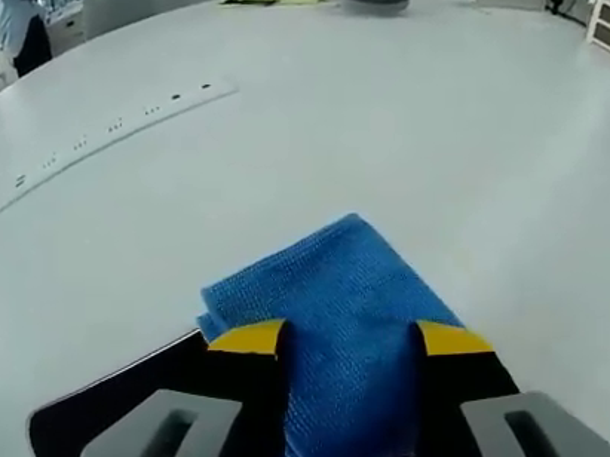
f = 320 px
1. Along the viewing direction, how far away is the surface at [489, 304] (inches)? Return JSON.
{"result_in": 5.6}
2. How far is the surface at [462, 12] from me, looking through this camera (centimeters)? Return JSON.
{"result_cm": 54.8}
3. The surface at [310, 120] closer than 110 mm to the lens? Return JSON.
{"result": false}
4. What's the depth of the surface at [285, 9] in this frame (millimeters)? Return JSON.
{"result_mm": 522}
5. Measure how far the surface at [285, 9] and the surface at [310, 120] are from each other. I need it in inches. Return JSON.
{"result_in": 17.5}
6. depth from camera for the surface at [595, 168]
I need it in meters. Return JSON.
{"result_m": 0.200}
